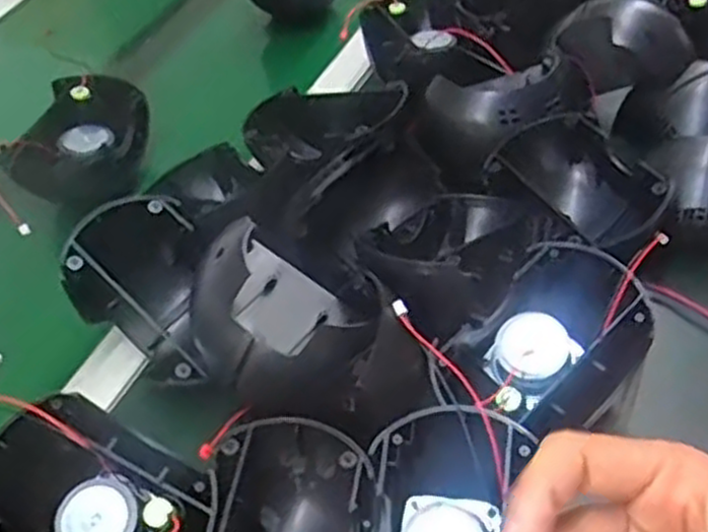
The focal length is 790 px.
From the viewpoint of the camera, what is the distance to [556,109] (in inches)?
22.55

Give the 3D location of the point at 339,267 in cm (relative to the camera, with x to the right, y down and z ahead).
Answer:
(-1.0, 0.2, 57.9)

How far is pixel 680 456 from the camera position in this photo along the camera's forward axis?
25.1cm

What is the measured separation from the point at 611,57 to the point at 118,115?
409mm

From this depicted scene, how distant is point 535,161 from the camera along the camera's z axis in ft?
1.94

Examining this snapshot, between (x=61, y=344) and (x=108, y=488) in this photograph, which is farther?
(x=61, y=344)

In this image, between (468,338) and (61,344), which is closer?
(468,338)

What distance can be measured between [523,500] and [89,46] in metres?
0.99

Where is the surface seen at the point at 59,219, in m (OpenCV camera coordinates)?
(-0.236, -0.036, 0.660)

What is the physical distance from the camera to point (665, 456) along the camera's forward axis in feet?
0.82

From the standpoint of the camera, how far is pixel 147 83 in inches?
45.09

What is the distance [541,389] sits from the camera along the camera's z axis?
468mm

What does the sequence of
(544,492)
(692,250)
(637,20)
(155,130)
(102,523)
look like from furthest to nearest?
(155,130), (637,20), (692,250), (102,523), (544,492)

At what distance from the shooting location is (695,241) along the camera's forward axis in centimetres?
55.6

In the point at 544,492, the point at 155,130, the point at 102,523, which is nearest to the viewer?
the point at 544,492

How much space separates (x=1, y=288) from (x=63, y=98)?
172 millimetres

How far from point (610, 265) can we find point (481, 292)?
0.08 metres

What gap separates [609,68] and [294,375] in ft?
1.25

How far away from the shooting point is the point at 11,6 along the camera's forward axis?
1.00 m

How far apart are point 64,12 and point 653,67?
74.6cm

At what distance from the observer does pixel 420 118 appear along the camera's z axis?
631 millimetres

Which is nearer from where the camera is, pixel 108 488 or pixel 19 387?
pixel 108 488

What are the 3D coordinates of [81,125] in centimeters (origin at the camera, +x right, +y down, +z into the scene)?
(-23.0, -11.8, 70.0)
